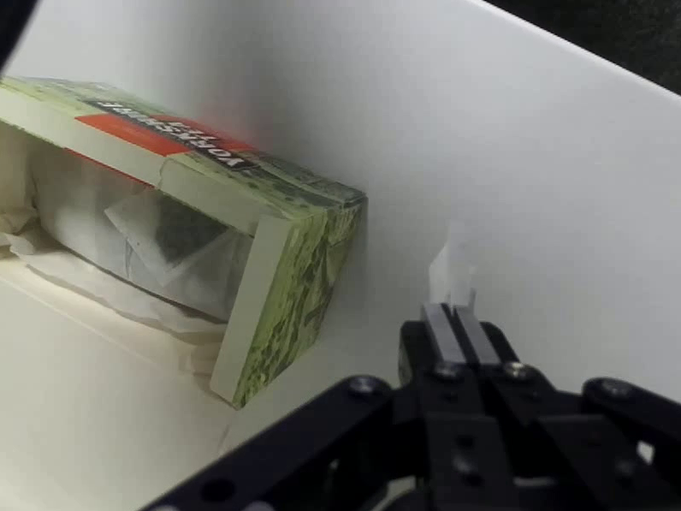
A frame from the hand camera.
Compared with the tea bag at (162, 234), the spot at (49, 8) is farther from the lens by 7.9 cm.
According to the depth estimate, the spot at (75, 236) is 47.7 cm from the camera.
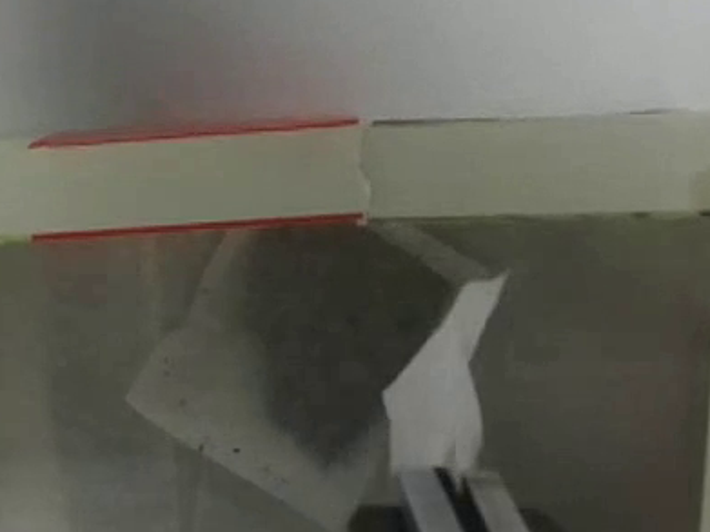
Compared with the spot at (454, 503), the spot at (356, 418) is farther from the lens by 18.3 cm.
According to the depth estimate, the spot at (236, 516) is 34.3 cm from the camera.
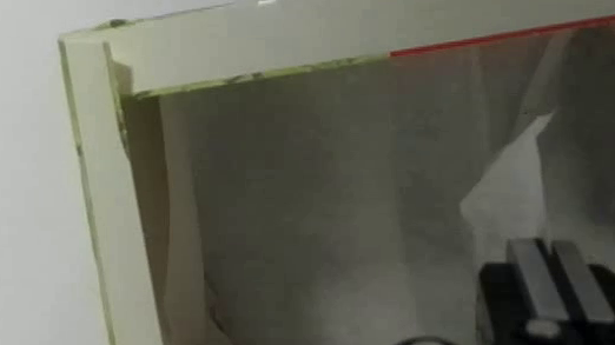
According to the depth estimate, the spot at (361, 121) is 27.8 cm from the camera.
